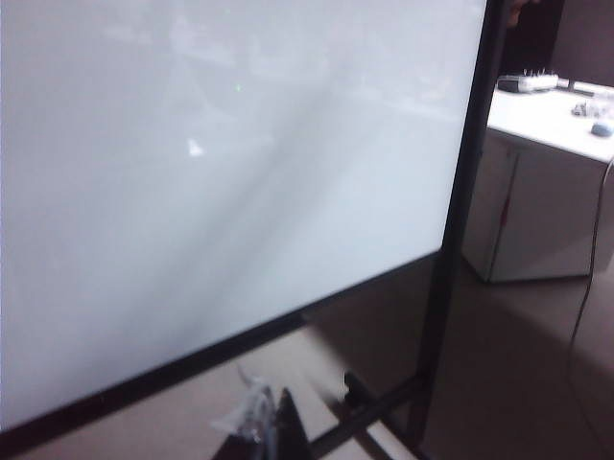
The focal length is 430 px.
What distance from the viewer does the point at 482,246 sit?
73.23 inches

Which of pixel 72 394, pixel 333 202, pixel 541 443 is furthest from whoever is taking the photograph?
pixel 541 443

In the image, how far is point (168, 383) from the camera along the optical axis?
52.3 centimetres

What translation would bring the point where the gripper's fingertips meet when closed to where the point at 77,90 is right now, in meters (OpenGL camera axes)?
(-0.194, 0.159, -0.280)

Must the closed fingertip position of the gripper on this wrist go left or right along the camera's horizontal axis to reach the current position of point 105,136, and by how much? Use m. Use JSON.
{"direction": "left", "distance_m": 0.183}

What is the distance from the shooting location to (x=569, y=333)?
1574mm

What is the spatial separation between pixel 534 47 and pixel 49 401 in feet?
6.317

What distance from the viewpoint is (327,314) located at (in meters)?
1.703

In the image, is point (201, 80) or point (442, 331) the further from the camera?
point (442, 331)

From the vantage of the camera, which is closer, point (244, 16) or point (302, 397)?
point (244, 16)

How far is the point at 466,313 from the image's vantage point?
5.522 feet

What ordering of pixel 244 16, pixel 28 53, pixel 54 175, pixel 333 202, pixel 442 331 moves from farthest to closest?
pixel 442 331 > pixel 333 202 > pixel 244 16 > pixel 54 175 > pixel 28 53

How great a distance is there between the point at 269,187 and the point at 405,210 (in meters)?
0.263

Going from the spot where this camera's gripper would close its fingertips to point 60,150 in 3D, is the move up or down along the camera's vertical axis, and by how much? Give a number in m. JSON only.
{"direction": "up", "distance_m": 0.109}

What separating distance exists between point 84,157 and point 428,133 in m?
0.462

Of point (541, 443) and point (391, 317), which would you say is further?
point (391, 317)

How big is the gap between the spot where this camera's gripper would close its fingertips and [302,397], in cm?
135.4

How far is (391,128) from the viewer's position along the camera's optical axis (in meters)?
0.604

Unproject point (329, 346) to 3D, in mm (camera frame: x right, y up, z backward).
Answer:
(51, -411, -1549)

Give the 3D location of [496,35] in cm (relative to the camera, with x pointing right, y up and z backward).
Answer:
(25.8, 27.8, -62.3)

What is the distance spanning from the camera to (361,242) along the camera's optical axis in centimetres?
66.3

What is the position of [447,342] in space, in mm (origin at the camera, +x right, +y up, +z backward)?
(469, -395, -1547)

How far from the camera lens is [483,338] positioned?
156.3 centimetres

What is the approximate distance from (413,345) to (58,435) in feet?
4.168

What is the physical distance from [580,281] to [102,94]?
6.544ft

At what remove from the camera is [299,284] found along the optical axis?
0.621 m

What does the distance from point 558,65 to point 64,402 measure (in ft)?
6.436
